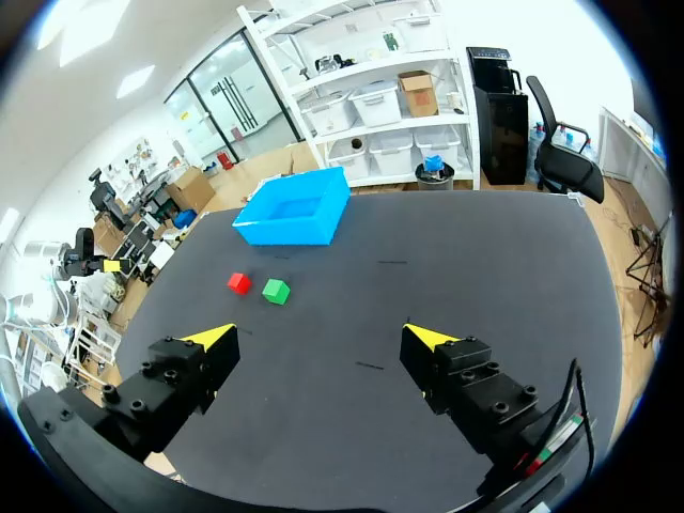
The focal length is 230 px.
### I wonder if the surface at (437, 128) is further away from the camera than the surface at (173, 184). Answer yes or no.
No.

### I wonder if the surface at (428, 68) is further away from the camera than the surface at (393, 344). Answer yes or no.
Yes.

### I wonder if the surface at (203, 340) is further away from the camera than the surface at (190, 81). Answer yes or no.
No.

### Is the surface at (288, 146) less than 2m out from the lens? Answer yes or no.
No.

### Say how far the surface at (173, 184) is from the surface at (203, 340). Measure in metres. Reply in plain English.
Roughly 3.87m.

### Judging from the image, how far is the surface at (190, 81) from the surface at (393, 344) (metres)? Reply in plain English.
approx 4.86m

